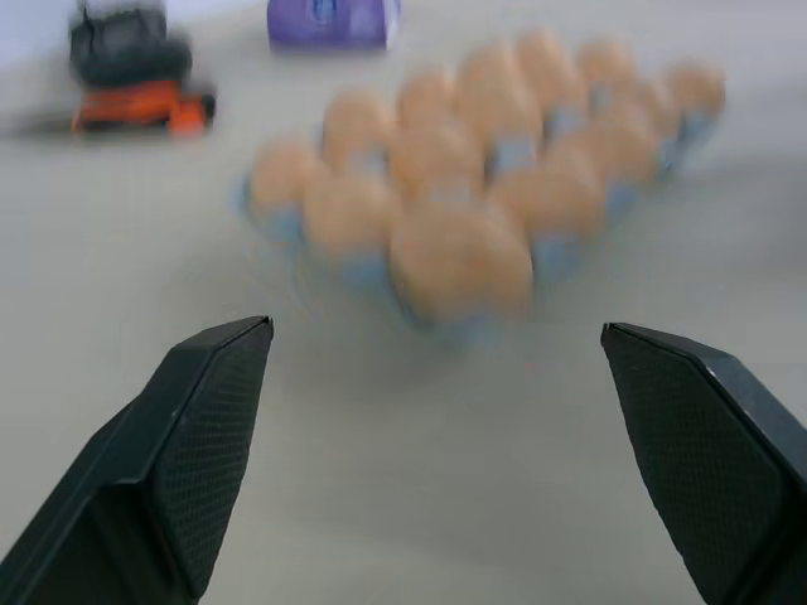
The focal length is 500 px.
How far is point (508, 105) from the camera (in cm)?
22.8
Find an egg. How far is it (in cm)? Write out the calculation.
Position in the image: (460, 261)
Edge pixels: (390, 267), (529, 259)
Size in pixels = √((529 − 390)² + (267 − 259)²) = 139 px
Actual size ≈ 4.9 cm
Distance from the camera = focal length × actual size ÷ size in pixels = 500 × 4.9 ÷ 139 = 17.6 cm
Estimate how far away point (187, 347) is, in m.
0.08
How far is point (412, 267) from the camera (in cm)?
17.2
